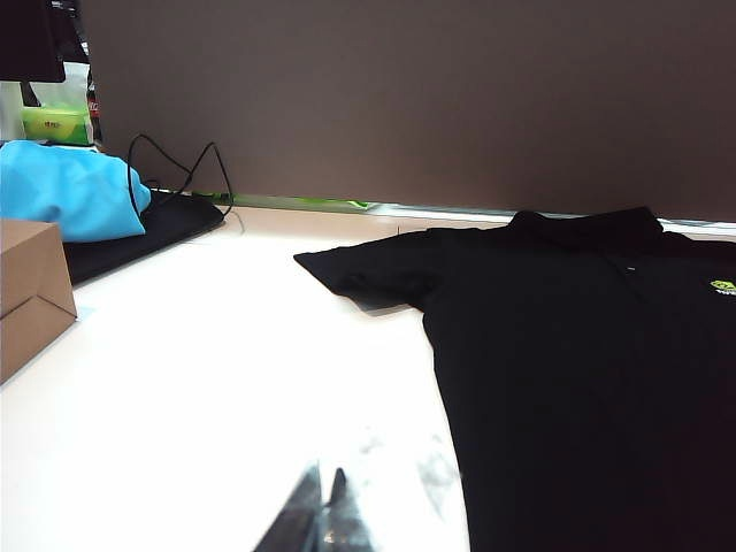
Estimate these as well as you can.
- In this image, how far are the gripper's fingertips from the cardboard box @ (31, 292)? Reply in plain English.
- The cardboard box @ (31, 292) is 395 millimetres away.
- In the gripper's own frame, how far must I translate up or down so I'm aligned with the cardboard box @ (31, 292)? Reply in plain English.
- Shift 123 millimetres down.
